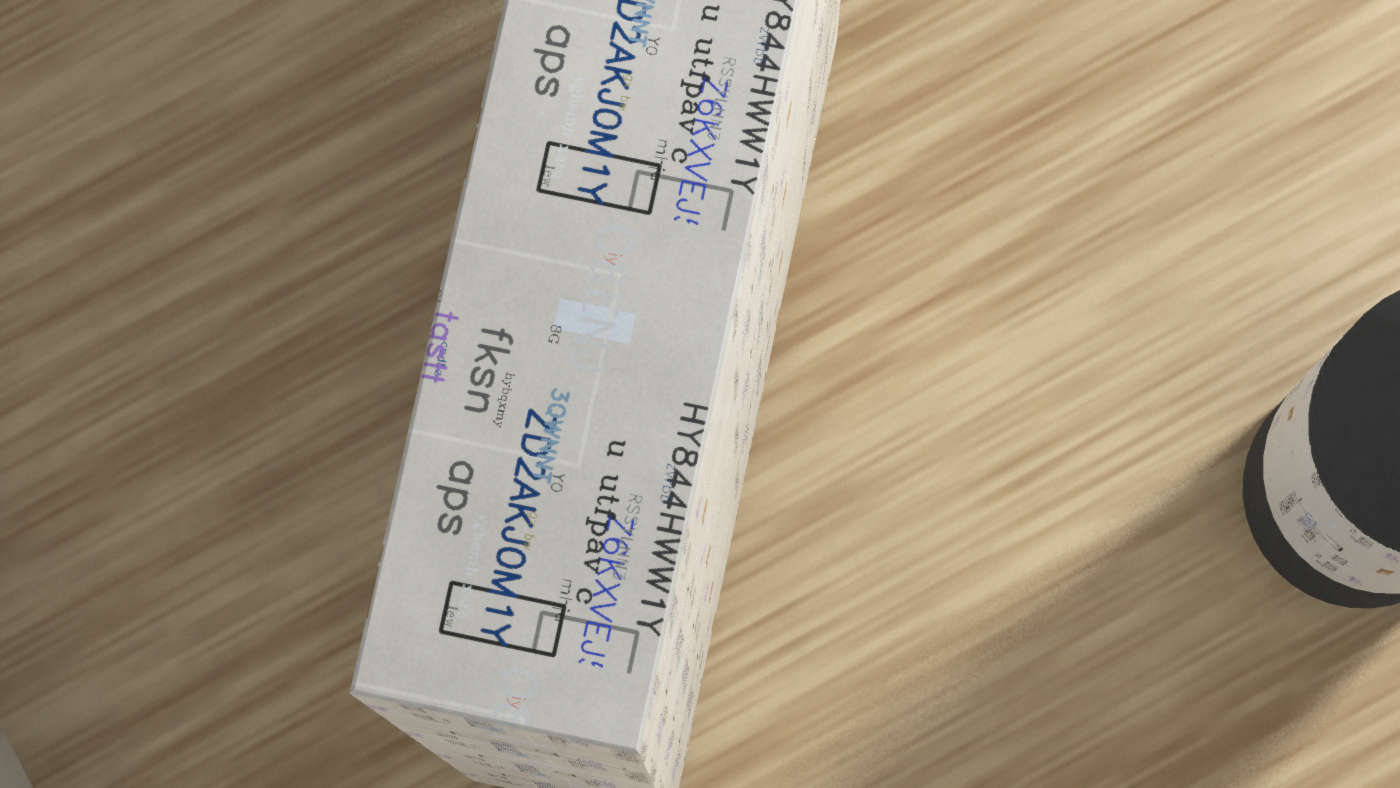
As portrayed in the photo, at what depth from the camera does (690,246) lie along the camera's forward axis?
675 mm

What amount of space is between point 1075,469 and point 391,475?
6.82 inches

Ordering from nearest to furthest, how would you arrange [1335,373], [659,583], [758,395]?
[659,583] < [1335,373] < [758,395]

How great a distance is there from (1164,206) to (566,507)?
358mm

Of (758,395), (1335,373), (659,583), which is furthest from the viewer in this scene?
(758,395)

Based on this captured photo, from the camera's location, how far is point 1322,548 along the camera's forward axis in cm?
90.9

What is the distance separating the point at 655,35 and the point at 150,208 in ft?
1.12

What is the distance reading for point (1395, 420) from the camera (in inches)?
32.07

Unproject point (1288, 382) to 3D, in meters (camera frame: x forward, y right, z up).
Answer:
(0.984, 0.149, 0.003)

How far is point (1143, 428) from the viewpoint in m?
0.98

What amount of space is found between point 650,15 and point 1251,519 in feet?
1.11

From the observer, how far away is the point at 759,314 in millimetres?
824

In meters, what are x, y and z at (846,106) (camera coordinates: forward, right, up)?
(0.995, 0.038, 0.074)

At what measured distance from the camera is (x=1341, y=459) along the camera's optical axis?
83.9 centimetres

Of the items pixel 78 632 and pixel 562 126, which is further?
pixel 78 632

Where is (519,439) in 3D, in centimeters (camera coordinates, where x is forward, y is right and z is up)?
(67.1, -3.1, -0.8)

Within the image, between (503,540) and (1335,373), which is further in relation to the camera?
(1335,373)

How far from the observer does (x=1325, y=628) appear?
3.197 ft

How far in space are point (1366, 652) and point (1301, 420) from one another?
0.12m

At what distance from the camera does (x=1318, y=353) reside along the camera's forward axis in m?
0.98

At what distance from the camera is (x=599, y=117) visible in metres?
0.68

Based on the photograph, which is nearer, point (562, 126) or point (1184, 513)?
point (562, 126)

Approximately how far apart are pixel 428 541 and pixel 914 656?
32.5cm
